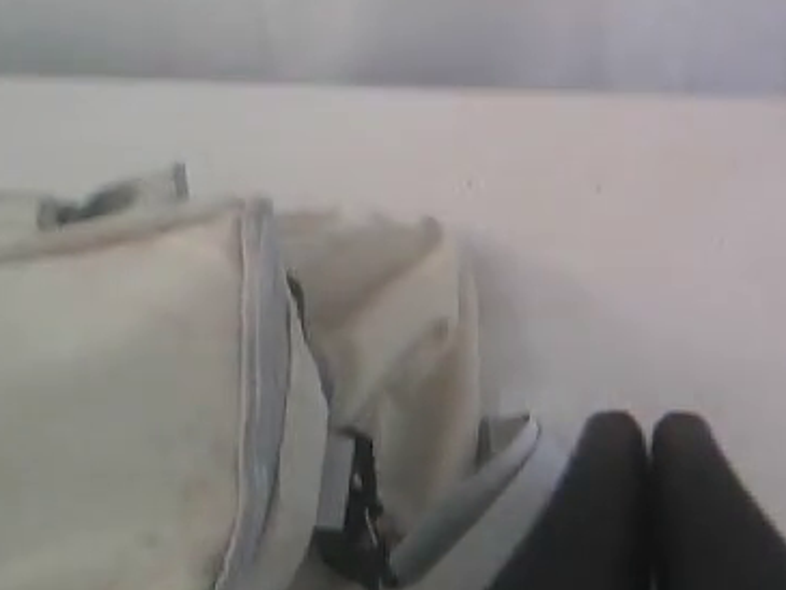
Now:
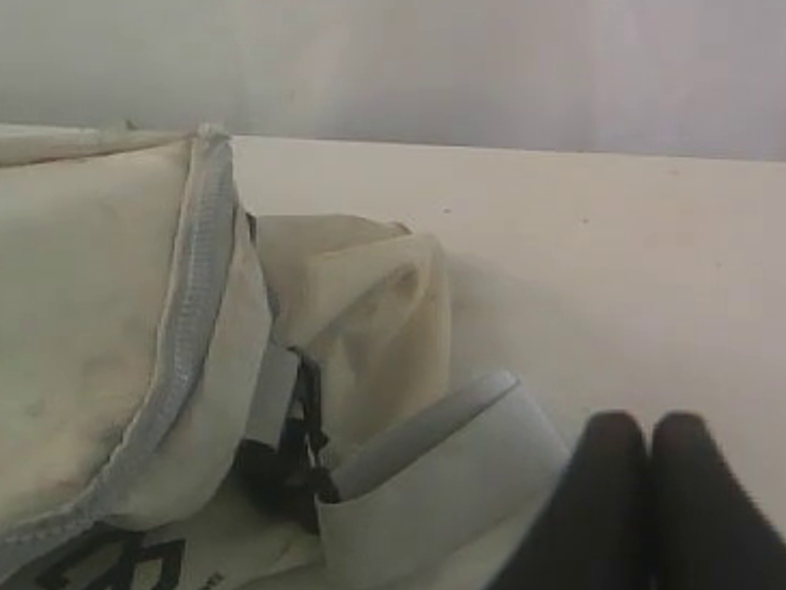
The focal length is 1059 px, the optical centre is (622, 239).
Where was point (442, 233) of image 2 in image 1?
[465, 211]
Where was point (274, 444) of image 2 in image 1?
[340, 524]
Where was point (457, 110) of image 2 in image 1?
[471, 48]
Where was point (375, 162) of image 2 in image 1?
[396, 117]
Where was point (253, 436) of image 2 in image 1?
[322, 522]
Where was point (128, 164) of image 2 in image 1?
[187, 263]
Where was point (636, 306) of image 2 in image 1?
[647, 299]
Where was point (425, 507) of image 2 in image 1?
[470, 572]
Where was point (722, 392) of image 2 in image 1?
[724, 402]
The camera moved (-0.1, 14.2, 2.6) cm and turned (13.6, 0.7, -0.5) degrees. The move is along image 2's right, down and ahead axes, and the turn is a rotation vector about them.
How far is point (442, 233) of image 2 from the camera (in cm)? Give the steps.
Same point in image 1: (465, 211)
Lens distortion: small
With the camera's turn undone = (465, 211) rotated by (-13.6, -0.7, 0.5) degrees = (447, 464)
Parallax in y = 464 - 233 = 231 px
Pixels from centre = 464 - 239 = 225 px
Depth = (focal length * move down - pixels from centre * move ahead) / parallax = (1059 * 14.2 - 225 * 2.6) / 231 = (15037.8 - 585) / 231 = 14452.8 / 231 = 62.6 cm
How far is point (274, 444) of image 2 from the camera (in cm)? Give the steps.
Same point in image 1: (340, 524)
Lens distortion: small
With the camera's turn undone = (340, 524) rotated by (-13.6, -0.7, 0.5) degrees = (293, 817)
Parallax in y = 817 - 444 = 373 px
Pixels from centre = 817 - 239 = 578 px
Depth = (focal length * move down - pixels from centre * move ahead) / parallax = (1059 * 14.2 - 578 * 2.6) / 373 = (15037.8 - 1502.8) / 373 = 13535 / 373 = 36.3 cm
